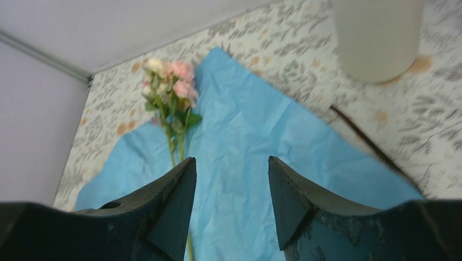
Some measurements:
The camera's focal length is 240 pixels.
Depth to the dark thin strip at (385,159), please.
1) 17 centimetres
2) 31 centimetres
2)
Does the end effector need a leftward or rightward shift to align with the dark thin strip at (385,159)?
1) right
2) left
1)
